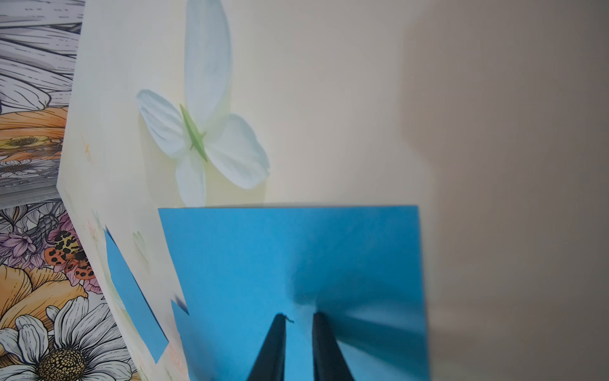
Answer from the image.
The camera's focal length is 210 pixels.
How far into the scene is the surface at (225, 223), counting from the camera?
A: 307 millimetres B: 193 millimetres C: 121 millimetres
C: 121 millimetres
Distance of the surface at (338, 291) from the lens?
A: 42 millimetres B: 85 millimetres
B: 85 millimetres
Which is nearer in depth, the surface at (108, 357) or the surface at (532, 317)?
A: the surface at (532, 317) B: the surface at (108, 357)
A: the surface at (532, 317)
Straight-line distance, the surface at (338, 291) to the surface at (532, 317)?
A: 53 millimetres B: 30 millimetres
A: 53 millimetres
Estimate how far the surface at (160, 99) lies from the surface at (225, 223) in the physical scene.
A: 80 millimetres B: 138 millimetres
A: 80 millimetres
Camera-to-surface at (85, 335) range?
A: 627 millimetres B: 999 millimetres
A: 627 millimetres
